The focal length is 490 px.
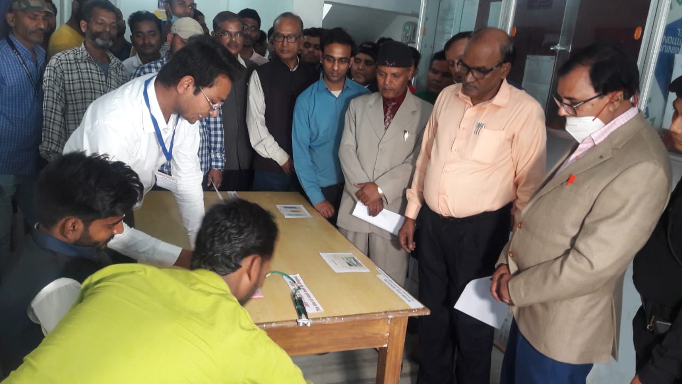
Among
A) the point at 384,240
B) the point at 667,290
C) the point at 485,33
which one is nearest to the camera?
the point at 667,290

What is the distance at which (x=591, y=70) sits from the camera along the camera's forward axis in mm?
1454

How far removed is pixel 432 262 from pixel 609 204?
939 millimetres

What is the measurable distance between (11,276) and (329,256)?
109 centimetres

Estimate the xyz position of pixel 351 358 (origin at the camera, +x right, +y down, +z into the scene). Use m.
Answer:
(0.06, 0.91, 2.68)

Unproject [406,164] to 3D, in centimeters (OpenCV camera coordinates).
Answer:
(33, -14, 247)

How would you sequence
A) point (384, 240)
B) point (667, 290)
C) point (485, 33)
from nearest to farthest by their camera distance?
point (667, 290)
point (485, 33)
point (384, 240)

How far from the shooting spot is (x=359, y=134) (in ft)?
8.32

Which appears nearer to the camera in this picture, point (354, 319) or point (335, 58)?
point (354, 319)

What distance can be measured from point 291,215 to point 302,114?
0.62 m

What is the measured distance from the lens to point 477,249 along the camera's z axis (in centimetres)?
206

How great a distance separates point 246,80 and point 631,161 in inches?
91.7

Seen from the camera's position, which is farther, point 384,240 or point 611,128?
point 384,240

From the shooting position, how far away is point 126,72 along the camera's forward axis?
10.9ft

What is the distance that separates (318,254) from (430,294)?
0.61 metres

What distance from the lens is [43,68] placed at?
2.95 metres

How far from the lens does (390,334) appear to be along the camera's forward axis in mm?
1644

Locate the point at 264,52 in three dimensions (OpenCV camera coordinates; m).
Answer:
(-0.79, -1.43, 5.05)

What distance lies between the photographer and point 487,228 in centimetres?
204

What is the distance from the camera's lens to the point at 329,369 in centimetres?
257

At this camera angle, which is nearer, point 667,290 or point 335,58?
point 667,290

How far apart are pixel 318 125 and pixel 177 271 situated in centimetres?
186

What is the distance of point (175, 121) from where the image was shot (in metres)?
1.98
